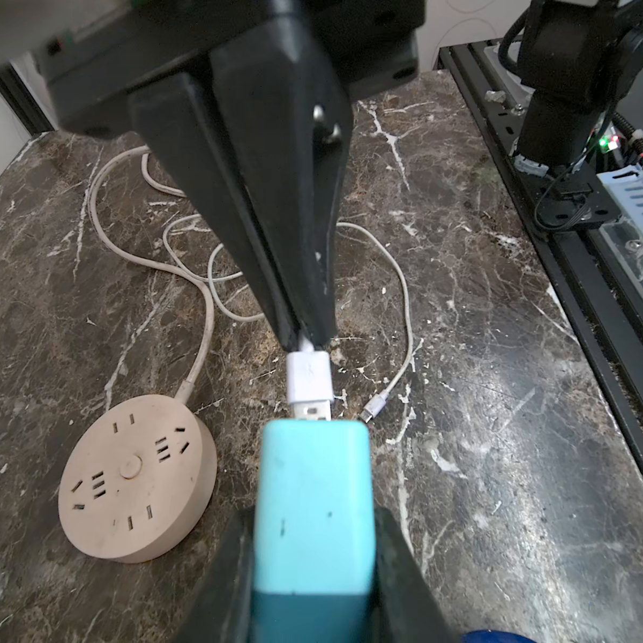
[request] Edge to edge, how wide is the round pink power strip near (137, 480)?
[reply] 104mm.
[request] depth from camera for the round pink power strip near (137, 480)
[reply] 241mm.
